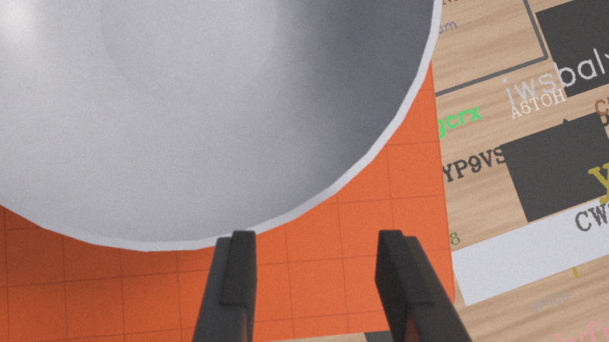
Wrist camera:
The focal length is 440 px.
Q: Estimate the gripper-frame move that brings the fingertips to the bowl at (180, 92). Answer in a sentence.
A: Move the gripper 0.056 metres left, 0.029 metres up and 0.085 metres forward.
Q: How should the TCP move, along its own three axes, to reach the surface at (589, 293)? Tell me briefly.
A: 0.132 metres right, 0.059 metres down and 0.056 metres forward, gripper frame.
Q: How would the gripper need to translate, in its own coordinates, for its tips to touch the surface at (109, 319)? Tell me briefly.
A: 0.086 metres left, 0.063 metres down and 0.044 metres forward, gripper frame.
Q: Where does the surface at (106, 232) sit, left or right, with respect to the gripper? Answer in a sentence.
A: I'd say left.
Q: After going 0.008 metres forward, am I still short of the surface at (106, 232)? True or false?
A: True.
